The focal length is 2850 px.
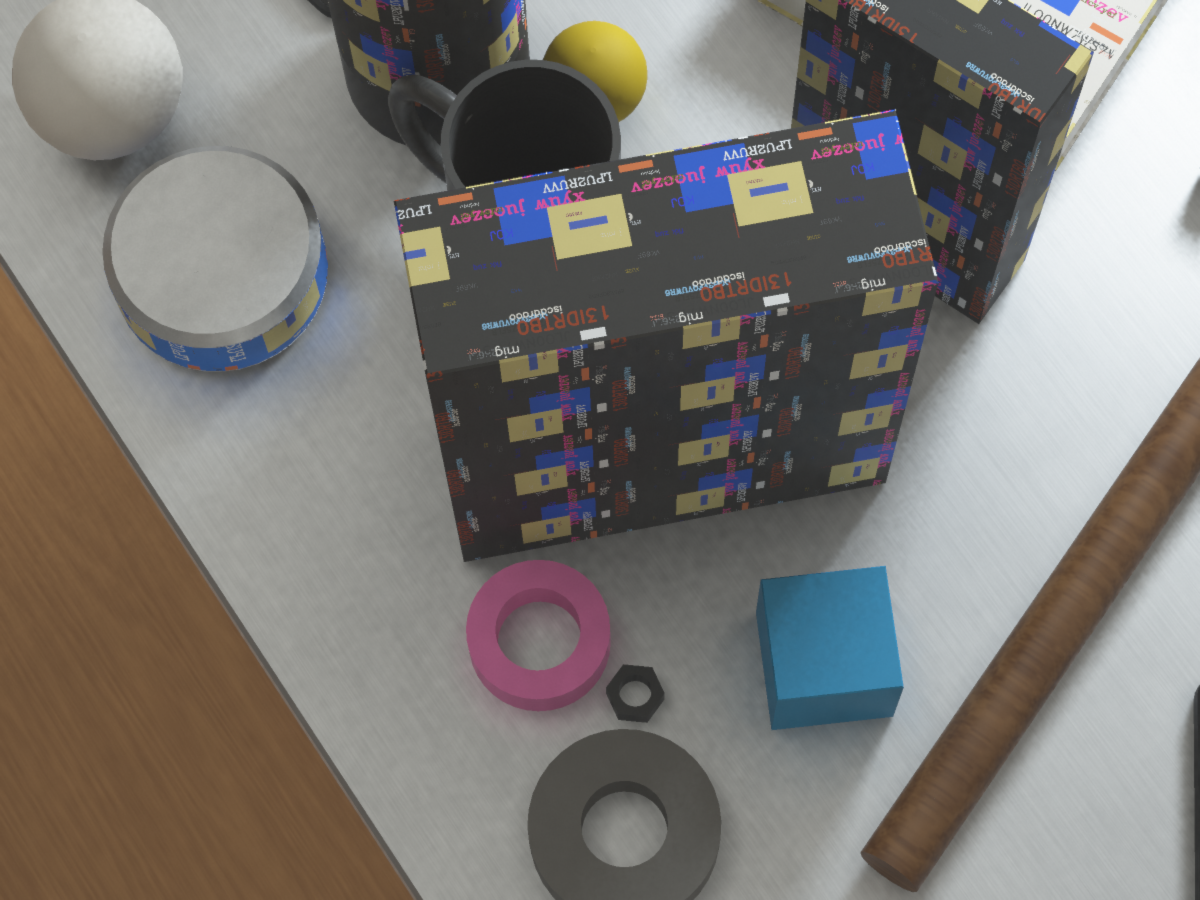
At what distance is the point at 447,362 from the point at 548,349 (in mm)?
32

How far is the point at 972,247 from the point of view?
42.01 inches

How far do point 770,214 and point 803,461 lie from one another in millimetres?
164

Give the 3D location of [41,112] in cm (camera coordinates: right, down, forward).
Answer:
(-21.7, -13.1, 110.6)

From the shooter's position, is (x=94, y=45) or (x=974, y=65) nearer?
(x=974, y=65)

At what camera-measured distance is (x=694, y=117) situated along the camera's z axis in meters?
1.156

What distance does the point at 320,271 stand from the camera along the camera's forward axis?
1112mm

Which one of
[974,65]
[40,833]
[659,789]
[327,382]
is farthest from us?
[40,833]

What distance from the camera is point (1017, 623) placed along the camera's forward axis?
3.513ft

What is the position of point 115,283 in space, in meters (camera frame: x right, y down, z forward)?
(-0.187, -0.064, 1.099)

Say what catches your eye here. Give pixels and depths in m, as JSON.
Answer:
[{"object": "block", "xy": [828, 647], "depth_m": 1.035}]

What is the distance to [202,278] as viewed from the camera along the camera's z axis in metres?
1.098

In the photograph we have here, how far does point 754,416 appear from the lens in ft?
3.276

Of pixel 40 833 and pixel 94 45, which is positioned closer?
pixel 94 45

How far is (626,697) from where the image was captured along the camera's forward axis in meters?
1.078

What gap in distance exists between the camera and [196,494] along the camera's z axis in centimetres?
110.6

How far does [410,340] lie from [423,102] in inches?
4.31

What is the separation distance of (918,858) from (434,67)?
347 millimetres
